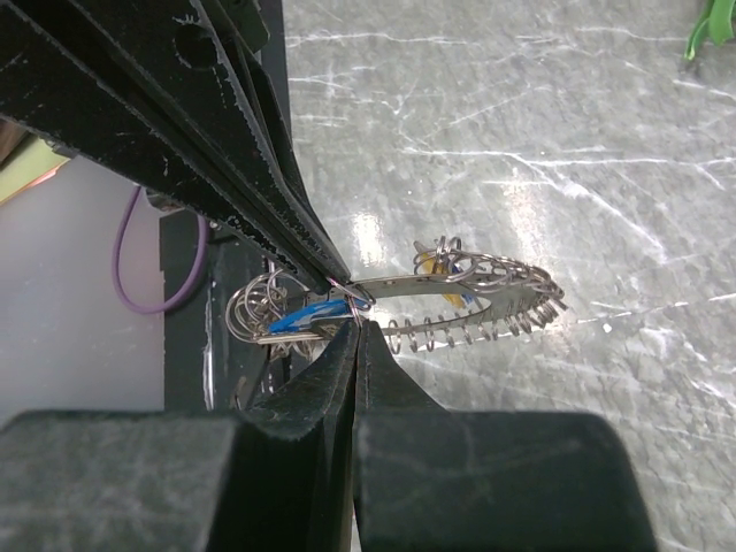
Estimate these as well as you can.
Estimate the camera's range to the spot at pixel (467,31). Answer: It's roughly 46.8 cm from the lens.
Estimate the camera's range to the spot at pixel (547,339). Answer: It's roughly 36.4 cm from the lens.
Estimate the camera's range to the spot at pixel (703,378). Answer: It's roughly 32.7 cm from the lens.
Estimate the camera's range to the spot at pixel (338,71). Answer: It's roughly 50.1 cm from the lens.
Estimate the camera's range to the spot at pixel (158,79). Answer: It's roughly 9.2 cm from the lens.
